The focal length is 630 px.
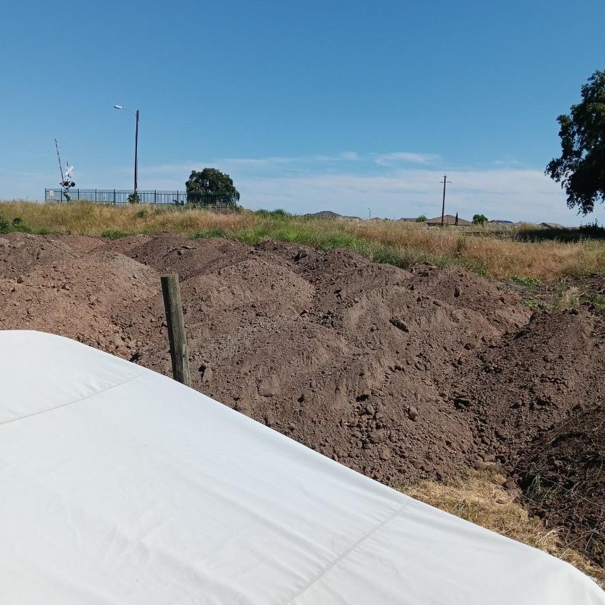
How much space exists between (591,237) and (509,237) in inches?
393

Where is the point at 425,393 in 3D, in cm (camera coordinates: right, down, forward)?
(130, 96, 661)

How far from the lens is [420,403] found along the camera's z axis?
6.27 metres

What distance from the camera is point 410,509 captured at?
2313 millimetres

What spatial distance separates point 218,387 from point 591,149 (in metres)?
30.4

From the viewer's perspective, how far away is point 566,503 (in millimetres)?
4778

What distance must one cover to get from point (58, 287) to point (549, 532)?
8.45 m

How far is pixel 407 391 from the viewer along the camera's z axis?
21.0ft

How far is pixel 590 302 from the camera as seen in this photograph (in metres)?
10.6

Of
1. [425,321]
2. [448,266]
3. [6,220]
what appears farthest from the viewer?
[6,220]

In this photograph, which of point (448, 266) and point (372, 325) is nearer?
point (372, 325)

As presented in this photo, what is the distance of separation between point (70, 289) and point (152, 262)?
4881 millimetres

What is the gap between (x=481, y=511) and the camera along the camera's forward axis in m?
4.72

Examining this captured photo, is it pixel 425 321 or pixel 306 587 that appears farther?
pixel 425 321

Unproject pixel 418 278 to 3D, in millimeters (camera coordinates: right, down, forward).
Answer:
(2131, -440, 11494)

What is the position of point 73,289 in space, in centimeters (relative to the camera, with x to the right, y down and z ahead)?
(-379, -22, 1045)

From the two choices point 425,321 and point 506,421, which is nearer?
point 506,421

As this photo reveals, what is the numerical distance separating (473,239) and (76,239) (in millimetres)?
12326

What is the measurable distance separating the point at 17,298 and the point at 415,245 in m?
12.3

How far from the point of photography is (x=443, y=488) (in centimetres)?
512

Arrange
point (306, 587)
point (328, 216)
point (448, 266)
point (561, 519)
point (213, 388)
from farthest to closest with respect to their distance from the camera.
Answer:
point (328, 216) > point (448, 266) > point (213, 388) > point (561, 519) > point (306, 587)

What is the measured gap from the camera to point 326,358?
6.98 meters

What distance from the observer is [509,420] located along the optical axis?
6.45 m
